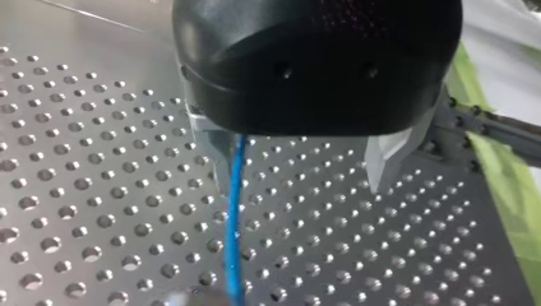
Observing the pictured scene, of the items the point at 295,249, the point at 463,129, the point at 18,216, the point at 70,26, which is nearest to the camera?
the point at 18,216

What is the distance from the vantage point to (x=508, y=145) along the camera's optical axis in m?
0.39

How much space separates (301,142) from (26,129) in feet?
0.60

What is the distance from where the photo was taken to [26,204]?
0.21 m

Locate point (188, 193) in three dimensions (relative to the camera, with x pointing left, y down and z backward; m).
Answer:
(0.054, 0.017, -0.240)

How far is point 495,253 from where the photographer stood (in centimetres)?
28.8

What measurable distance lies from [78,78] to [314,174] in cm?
18.0

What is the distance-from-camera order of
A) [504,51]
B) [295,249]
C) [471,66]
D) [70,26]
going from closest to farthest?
[295,249]
[70,26]
[471,66]
[504,51]

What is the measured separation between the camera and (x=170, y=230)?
0.22 m

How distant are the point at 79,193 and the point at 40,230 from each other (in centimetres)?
2.8

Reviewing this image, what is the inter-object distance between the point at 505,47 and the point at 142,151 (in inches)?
21.23

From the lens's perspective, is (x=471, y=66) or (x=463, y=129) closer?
(x=463, y=129)

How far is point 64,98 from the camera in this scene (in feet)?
0.84

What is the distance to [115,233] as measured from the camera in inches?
8.25

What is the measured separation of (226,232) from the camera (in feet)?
0.75

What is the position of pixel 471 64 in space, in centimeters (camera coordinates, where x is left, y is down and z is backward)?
(-24.3, -12.5, -48.1)

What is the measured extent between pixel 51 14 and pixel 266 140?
19.7cm

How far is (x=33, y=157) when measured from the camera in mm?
224

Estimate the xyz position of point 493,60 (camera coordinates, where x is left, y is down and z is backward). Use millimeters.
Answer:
(-286, -137, -510)

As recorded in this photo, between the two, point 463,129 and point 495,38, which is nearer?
point 463,129

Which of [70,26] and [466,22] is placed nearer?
[70,26]

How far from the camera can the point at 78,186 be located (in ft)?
0.73

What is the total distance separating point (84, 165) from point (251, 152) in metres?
0.11
